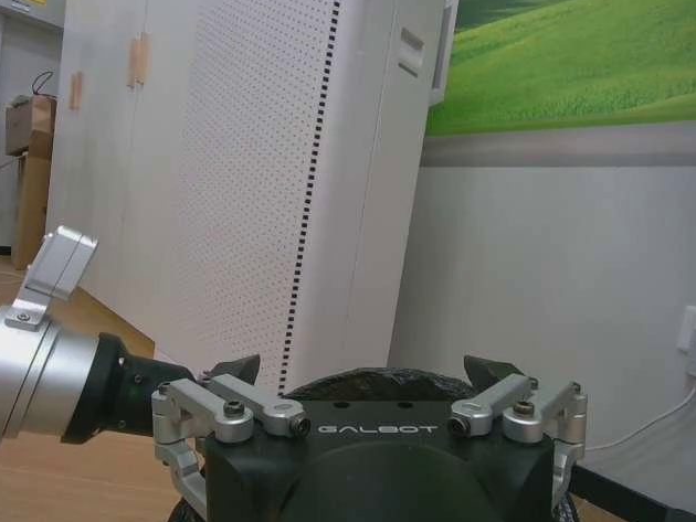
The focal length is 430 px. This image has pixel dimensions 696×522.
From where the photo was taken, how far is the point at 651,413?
0.816 meters

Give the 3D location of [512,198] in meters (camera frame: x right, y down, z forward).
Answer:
(0.388, -0.150, 1.027)

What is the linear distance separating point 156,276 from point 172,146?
37.5 centimetres

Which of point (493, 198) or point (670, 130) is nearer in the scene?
point (670, 130)

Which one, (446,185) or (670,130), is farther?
(446,185)

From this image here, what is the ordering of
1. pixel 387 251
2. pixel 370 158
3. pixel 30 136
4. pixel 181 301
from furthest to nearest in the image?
pixel 30 136 → pixel 181 301 → pixel 387 251 → pixel 370 158

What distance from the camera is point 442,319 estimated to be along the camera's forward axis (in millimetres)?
1148

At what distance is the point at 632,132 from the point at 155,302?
124.2cm

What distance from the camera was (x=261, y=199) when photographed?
32.30 inches

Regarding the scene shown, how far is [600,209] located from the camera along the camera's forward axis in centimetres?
89.4

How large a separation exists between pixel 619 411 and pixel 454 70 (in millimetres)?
899

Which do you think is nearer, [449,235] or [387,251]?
[387,251]

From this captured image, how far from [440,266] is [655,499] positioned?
649 millimetres

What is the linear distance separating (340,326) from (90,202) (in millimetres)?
1397

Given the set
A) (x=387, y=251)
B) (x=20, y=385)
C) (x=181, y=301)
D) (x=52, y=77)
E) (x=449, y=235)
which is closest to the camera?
(x=20, y=385)

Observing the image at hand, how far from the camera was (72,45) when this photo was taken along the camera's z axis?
199.0 cm

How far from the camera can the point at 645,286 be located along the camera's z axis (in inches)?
32.83

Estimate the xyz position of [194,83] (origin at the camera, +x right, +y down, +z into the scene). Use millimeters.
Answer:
(-370, -431, 1033)

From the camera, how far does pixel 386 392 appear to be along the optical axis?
1.093ft

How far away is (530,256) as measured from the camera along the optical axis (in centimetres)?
99.1

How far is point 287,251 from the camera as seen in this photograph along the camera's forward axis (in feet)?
2.502

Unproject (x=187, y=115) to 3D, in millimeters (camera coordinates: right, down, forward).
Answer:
(-398, -361, 1056)

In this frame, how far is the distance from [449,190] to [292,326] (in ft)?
2.021
